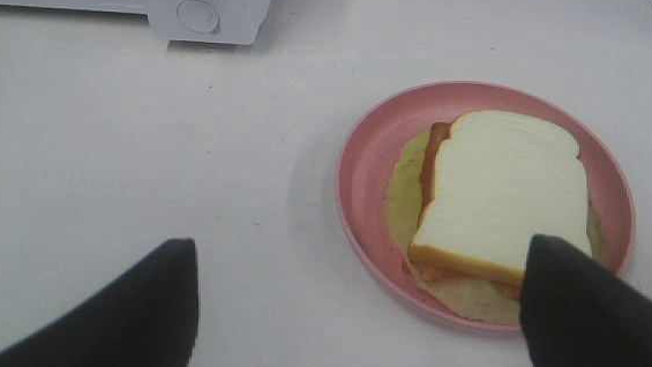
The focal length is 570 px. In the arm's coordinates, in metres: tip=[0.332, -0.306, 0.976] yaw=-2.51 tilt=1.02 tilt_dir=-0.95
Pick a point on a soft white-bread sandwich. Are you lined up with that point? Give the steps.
Soft white-bread sandwich: pixel (503, 177)
Where the gripper would land if lowered vertically: below the image
Offset right in the image ≈ 0.107 m
Offset up in the image ≈ 0.163 m
Image right, in the arm's axes = (cos(yaw), sin(yaw)) = (cos(-2.51), sin(-2.51)) = (-0.807, -0.590)
Image up, in the arm's axes = (-sin(yaw), cos(yaw)) = (0.590, -0.807)
Move = offset right * image right + offset up * image up = 0.107 * (-0.807, -0.590) + 0.163 * (0.590, -0.807) = (0.010, -0.195) m
New position = tip + move = (0.332, -0.306) + (0.010, -0.195) = (0.342, -0.501) m
Distance to move = sqrt(0.010^2 + (-0.195)^2) = 0.195 m
Lined up (within 0.02 m)? 0.195 >= 0.02, so no
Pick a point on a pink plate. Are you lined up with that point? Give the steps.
Pink plate: pixel (369, 154)
Where the gripper would land if lowered vertically: below the image
Offset right in the image ≈ 0.018 m
Offset up in the image ≈ 0.211 m
Image right, in the arm's axes = (cos(yaw), sin(yaw)) = (cos(-2.51), sin(-2.51)) = (-0.807, -0.590)
Image up, in the arm's axes = (-sin(yaw), cos(yaw)) = (0.590, -0.807)
Move = offset right * image right + offset up * image up = 0.018 * (-0.807, -0.590) + 0.211 * (0.590, -0.807) = (0.110, -0.181) m
New position = tip + move = (0.332, -0.306) + (0.110, -0.181) = (0.442, -0.487) m
Distance to move = sqrt(0.110^2 + (-0.181)^2) = 0.212 m
Lined up (within 0.02 m)? 0.212 >= 0.02, so no
